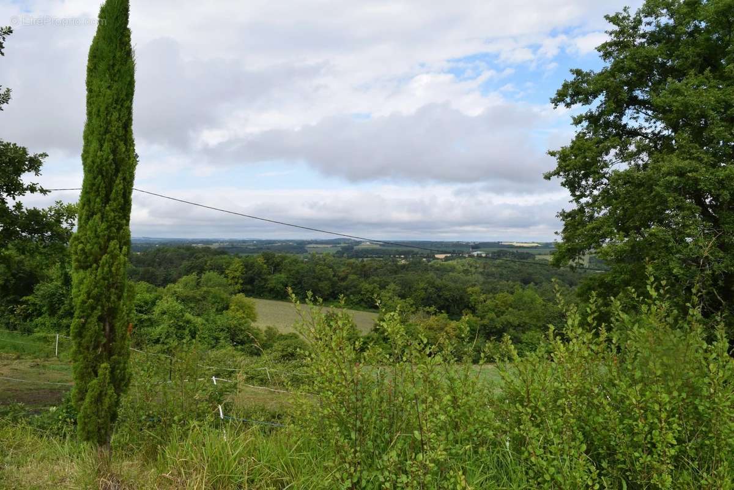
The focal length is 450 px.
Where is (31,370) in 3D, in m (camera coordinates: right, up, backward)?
(-10.36, -3.88, -13.87)

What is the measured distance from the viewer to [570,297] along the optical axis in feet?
51.1

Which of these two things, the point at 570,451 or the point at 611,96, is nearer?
the point at 570,451

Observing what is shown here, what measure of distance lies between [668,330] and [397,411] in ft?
6.64

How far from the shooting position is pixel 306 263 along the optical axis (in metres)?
34.4

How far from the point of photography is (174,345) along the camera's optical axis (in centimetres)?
539

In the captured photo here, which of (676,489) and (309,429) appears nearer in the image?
(676,489)

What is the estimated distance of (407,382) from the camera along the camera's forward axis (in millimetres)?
3139

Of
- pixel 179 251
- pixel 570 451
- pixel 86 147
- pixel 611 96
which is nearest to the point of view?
pixel 570 451

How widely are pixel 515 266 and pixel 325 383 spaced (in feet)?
130

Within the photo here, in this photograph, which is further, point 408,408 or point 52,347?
point 52,347

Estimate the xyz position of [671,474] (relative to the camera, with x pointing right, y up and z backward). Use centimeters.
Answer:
(190, -144, -281)

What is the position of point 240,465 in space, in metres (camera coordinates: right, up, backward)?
(-0.92, -1.60, -3.26)

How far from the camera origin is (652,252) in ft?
34.5

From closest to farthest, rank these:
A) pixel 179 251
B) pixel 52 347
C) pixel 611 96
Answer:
pixel 611 96
pixel 52 347
pixel 179 251

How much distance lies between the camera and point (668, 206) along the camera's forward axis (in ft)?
34.4

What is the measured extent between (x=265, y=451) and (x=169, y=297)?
74.8 feet

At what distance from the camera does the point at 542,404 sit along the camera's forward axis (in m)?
3.04

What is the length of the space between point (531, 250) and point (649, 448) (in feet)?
93.1

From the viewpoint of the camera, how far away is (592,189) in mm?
13141

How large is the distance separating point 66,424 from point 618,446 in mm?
6492

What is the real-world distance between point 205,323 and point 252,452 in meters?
23.5

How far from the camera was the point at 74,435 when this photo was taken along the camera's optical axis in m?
5.54
